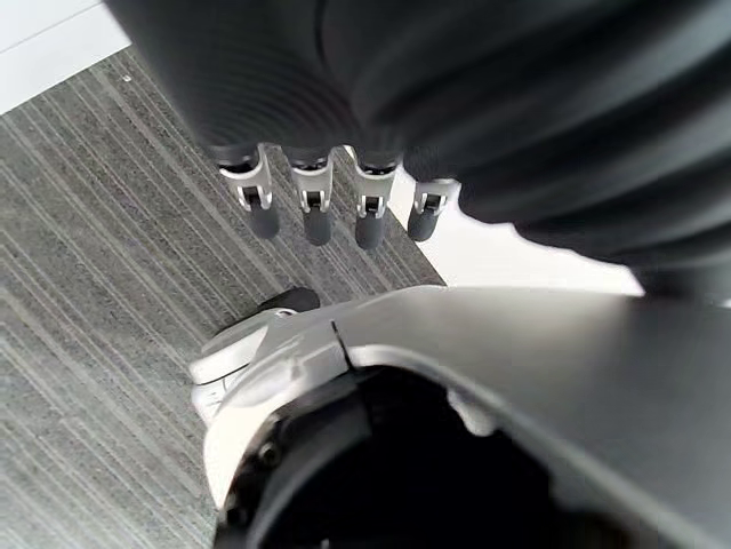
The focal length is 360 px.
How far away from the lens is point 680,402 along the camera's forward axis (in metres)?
0.062

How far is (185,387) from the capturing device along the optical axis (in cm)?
57.1

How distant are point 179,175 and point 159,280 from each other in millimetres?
169

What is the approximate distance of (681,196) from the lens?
0.061 m

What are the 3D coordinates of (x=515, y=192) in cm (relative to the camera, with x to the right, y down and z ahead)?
(2.8, -2.1, 7.1)

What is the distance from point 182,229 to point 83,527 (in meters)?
0.481

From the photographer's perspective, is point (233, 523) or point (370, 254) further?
point (370, 254)

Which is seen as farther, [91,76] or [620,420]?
[91,76]

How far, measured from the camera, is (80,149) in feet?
1.729

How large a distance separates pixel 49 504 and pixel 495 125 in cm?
77.1

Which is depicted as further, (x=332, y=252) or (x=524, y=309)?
(x=332, y=252)

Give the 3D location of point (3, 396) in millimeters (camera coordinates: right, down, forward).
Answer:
(-537, 146, 514)

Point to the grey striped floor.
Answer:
[80, 230]

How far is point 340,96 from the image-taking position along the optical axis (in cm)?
7.0

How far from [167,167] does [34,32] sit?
224 millimetres

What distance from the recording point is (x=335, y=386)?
0.337 feet

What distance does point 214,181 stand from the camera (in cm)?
57.9

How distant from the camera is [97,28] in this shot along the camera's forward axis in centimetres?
52.6
